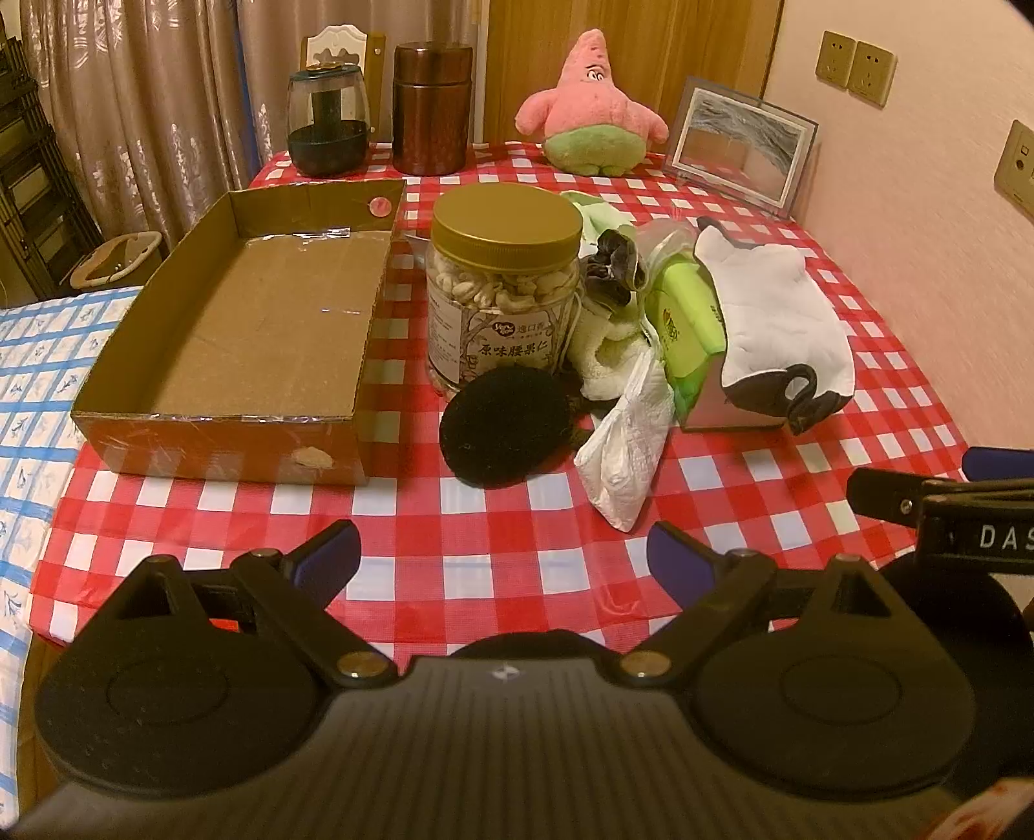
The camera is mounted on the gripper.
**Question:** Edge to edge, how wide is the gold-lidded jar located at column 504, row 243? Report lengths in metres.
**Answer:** Approx. 0.092 m

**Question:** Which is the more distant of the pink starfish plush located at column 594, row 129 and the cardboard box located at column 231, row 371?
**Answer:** The pink starfish plush

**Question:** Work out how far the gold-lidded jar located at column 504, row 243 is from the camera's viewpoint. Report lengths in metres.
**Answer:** Approx. 0.247 m

